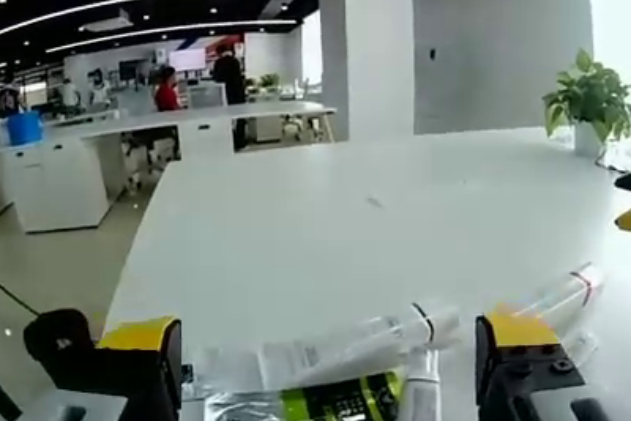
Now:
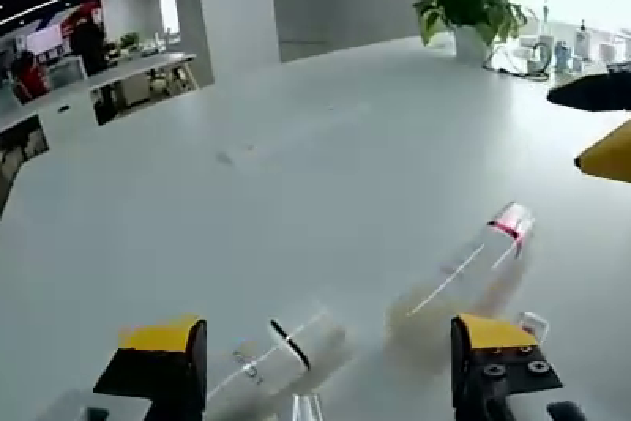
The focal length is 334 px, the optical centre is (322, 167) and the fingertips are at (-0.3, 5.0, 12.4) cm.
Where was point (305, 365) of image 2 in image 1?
[430, 338]
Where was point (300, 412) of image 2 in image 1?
[429, 359]
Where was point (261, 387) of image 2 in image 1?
[400, 343]
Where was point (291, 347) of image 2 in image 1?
[426, 323]
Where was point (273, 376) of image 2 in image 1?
[411, 337]
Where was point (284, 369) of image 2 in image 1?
[419, 335]
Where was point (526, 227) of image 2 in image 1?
[598, 282]
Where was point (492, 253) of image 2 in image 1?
[567, 292]
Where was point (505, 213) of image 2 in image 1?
[584, 270]
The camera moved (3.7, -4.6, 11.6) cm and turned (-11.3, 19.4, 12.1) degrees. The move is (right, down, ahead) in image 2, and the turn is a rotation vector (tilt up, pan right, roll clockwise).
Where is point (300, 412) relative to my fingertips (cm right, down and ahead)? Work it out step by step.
Match in image 1: (429, 359)
Lens distortion: too large to triangulate
Depth ≈ 15.3 cm
Right of the camera ≈ -1.3 cm
Down from the camera ≈ 14.0 cm
Offset = (right, down, depth) - fingertips = (-1.3, 14.0, 15.3) - (-0.3, 5.0, 12.4) = (-1.0, 9.0, 2.9) cm
Between the fingers? no
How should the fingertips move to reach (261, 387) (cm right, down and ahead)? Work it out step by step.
Match in image 1: (400, 343)
Lens distortion: too large to triangulate
Depth ≈ 17.0 cm
Right of the camera ≈ -3.8 cm
Down from the camera ≈ 13.5 cm
Offset = (right, down, depth) - fingertips = (-3.8, 13.5, 17.0) - (-0.3, 5.0, 12.4) = (-3.5, 8.5, 4.6) cm
Between the fingers? no
